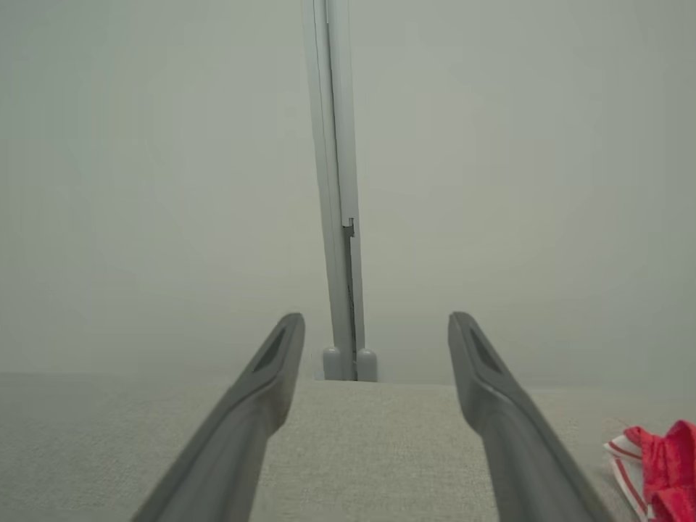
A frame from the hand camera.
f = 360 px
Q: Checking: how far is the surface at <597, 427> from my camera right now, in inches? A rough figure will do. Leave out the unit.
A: 12
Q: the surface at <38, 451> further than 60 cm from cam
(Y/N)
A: N.
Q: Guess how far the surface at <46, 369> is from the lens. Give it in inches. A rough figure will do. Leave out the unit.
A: 35
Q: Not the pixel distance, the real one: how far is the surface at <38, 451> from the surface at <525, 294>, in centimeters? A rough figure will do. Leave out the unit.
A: 67
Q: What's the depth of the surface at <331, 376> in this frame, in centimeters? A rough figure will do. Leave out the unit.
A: 73
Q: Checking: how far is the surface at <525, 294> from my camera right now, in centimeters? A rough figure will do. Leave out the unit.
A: 61
